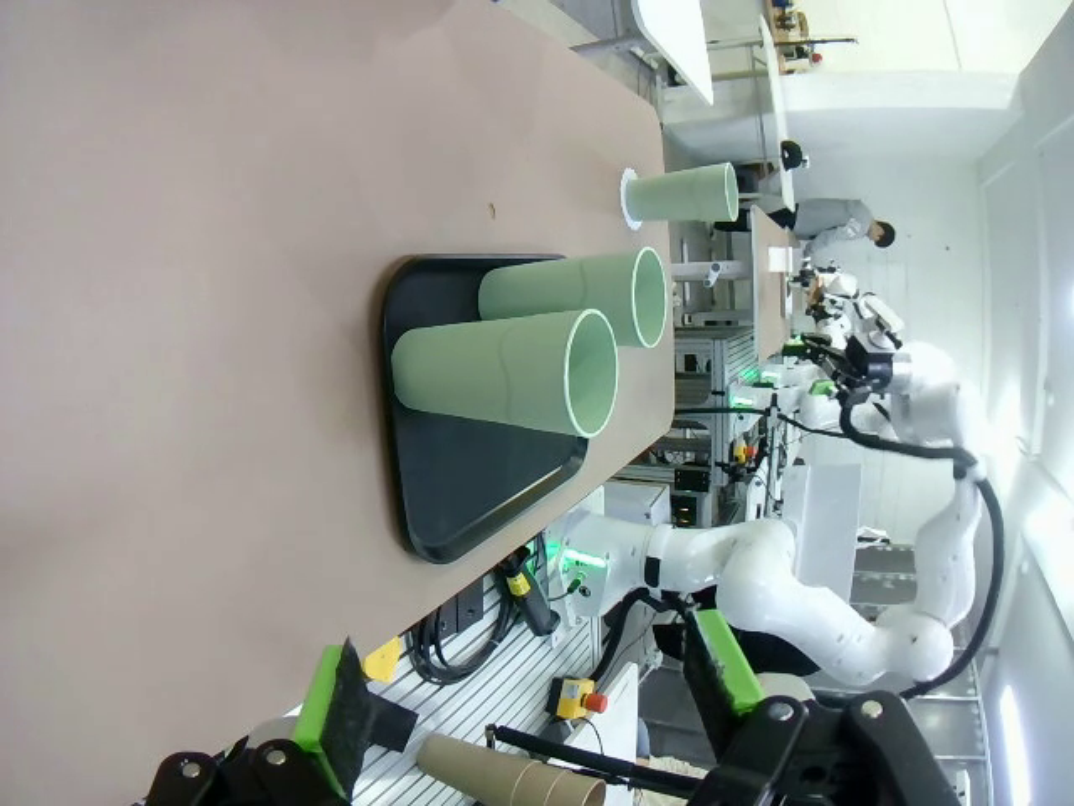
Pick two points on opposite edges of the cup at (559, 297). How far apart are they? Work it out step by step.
Actual span ≈ 17.1 cm
Edge pixels: (479, 297), (667, 297)
Span in the image = 667 − 479 = 188 px
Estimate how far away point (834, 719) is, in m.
0.088
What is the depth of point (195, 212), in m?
0.303
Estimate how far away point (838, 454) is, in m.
4.356
